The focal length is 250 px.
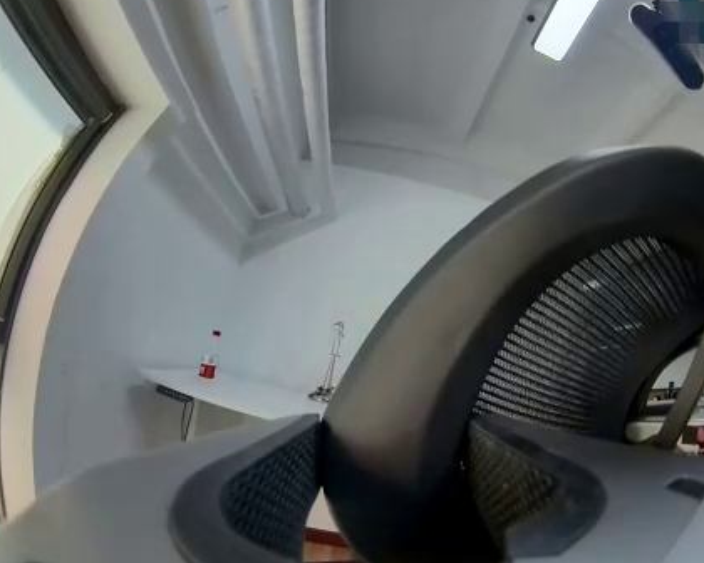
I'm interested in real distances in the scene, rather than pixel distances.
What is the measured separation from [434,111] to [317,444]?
262.7cm

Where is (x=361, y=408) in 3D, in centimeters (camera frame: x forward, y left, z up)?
(7.6, -0.2, -4.1)

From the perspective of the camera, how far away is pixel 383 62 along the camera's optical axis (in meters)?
1.67

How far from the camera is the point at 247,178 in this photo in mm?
1454

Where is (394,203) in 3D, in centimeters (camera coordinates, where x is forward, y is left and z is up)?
(177.4, -30.1, 56.9)

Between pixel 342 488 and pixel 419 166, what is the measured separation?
2.31 metres

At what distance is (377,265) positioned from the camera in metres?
1.60

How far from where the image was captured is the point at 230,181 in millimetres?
1355

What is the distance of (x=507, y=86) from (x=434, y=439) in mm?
2637

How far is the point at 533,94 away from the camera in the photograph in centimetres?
158.2

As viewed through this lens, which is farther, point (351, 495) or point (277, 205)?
point (277, 205)

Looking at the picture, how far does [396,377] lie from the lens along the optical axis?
7.3cm

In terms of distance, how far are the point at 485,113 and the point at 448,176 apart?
2.554 feet

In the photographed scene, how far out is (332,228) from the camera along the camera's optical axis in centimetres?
170.1

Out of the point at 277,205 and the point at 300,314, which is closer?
the point at 300,314

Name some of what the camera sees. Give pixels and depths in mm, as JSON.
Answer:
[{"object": "red bottle", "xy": [207, 364], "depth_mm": 934}]

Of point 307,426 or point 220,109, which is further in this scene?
point 220,109

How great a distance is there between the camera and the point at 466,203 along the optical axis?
178.4 cm
